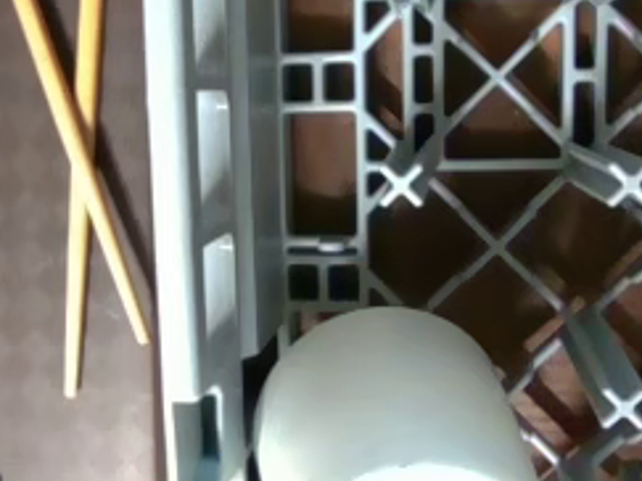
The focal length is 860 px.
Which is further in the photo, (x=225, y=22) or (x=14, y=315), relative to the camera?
(x=14, y=315)

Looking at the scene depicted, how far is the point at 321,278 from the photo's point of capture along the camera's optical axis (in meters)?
0.291

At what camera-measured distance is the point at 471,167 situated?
27.6cm

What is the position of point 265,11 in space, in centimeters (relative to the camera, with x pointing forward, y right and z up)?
(26.7, -1.8, 7.2)

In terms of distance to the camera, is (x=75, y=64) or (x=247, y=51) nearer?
(x=247, y=51)

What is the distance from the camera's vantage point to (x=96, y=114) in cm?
30.2

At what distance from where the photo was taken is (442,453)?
184 millimetres

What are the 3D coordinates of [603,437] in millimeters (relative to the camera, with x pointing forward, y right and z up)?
(289, 94, -65)

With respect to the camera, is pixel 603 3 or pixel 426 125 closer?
pixel 603 3

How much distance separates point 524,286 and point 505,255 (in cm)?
1.9

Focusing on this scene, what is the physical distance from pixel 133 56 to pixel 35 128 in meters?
0.046

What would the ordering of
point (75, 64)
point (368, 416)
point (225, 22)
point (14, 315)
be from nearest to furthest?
point (368, 416) < point (225, 22) < point (75, 64) < point (14, 315)

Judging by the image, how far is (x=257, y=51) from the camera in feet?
0.851

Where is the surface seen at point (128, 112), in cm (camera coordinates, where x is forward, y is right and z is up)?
(30.3, -6.9, 4.6)

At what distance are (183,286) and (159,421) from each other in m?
0.129

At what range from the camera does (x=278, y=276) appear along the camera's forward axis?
0.934ft

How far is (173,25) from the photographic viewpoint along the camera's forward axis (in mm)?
199

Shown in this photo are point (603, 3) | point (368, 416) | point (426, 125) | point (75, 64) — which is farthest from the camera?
point (75, 64)

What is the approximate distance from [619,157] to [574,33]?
2.34 inches

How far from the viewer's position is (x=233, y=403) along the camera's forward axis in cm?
24.4

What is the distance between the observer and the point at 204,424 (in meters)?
0.230

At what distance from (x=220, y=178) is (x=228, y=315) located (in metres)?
0.039

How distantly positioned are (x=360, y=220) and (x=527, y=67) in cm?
7.2
